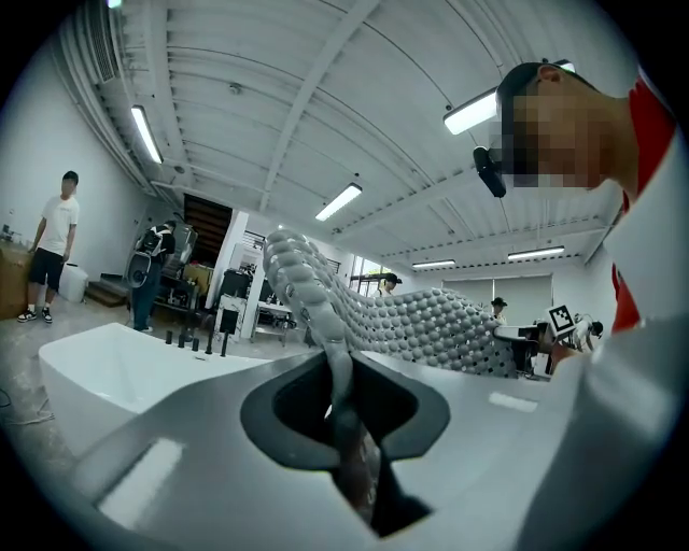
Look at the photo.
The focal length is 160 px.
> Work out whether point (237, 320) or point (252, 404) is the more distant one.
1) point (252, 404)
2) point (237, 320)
2
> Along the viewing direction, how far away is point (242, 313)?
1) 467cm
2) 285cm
2
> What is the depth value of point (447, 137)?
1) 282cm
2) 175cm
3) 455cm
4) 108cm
2
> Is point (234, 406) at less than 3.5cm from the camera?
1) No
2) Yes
1
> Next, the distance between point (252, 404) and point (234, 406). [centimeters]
1cm
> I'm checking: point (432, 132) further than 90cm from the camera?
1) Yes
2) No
1
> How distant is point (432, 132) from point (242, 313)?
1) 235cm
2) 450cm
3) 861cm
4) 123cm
2
